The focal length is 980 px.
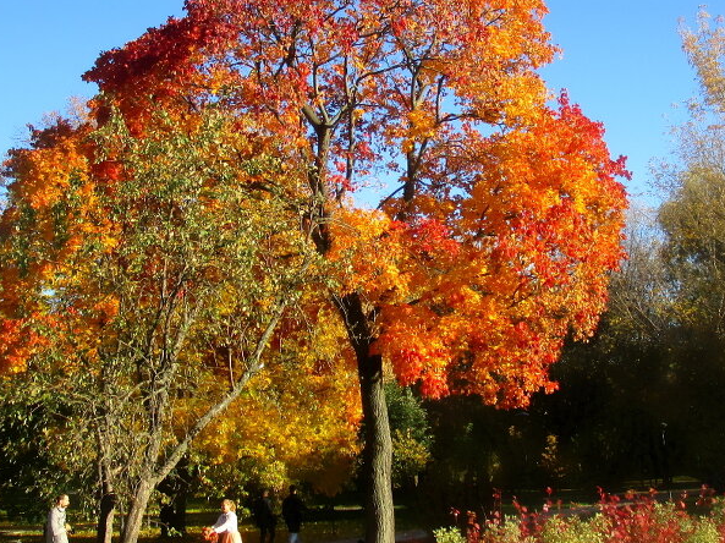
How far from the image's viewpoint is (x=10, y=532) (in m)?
29.4

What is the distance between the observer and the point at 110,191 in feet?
34.8

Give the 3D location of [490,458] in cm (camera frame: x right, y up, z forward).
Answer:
(386, -558, 2915)

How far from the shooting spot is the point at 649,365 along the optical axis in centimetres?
2886

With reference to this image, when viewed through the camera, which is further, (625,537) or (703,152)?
(703,152)

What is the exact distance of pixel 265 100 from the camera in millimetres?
15002

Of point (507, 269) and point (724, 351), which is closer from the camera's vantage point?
point (507, 269)

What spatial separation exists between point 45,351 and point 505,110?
26.7 ft

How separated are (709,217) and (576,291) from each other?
12.4 meters

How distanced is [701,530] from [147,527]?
25.1ft

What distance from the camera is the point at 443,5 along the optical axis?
1506 centimetres

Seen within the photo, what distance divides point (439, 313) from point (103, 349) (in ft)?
20.2

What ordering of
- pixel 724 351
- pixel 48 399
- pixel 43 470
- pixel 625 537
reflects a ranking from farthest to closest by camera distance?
pixel 724 351 → pixel 43 470 → pixel 625 537 → pixel 48 399

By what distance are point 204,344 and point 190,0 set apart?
606 centimetres

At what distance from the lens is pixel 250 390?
46.5ft

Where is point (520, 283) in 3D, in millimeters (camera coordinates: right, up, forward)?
(2430, -177, 14888)

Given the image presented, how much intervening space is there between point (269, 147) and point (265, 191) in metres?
1.35

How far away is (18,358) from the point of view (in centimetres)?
1277

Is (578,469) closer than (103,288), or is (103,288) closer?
(103,288)

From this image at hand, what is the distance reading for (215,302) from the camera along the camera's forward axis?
10.7 m

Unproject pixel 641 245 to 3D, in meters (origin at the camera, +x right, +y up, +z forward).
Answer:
(9.92, 0.94, 34.06)

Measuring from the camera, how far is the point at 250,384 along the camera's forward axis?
14038 millimetres

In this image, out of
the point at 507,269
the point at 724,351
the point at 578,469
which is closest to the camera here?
the point at 507,269
